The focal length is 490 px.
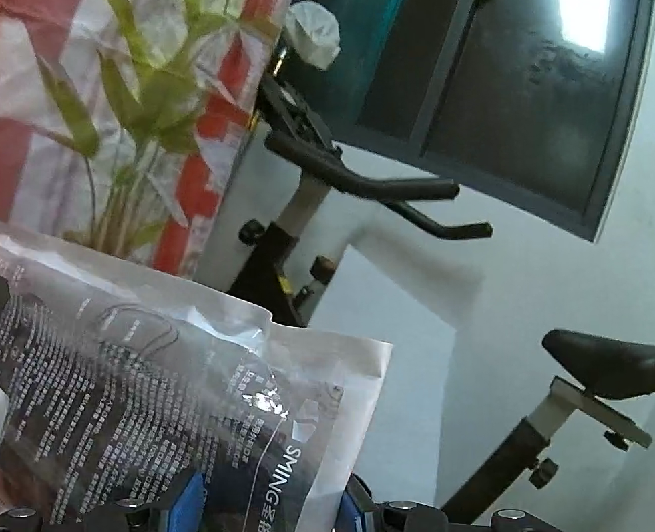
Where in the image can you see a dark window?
(511,45)

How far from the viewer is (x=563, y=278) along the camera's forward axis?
1.148m

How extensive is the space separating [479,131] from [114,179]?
111.4 cm

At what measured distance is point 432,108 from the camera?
1531mm

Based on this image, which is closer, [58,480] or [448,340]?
[58,480]

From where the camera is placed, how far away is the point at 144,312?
6.49 inches

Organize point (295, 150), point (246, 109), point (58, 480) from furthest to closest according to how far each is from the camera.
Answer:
point (246, 109) > point (295, 150) > point (58, 480)

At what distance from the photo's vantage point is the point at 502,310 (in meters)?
1.194

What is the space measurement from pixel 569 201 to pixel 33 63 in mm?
1347

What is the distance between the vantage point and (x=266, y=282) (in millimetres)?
1090

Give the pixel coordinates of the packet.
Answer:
(157, 392)

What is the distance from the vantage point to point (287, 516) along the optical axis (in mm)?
123

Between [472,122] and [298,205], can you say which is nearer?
[298,205]

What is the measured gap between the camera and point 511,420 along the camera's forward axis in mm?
1151

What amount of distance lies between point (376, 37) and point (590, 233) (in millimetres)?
979

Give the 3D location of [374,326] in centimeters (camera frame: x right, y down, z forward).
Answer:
(10.4, 13.0, 108.3)

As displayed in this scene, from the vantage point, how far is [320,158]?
32.57 inches

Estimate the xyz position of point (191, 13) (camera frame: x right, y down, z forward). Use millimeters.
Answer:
(-212, -444, 757)

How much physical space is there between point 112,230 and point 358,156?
0.759 meters
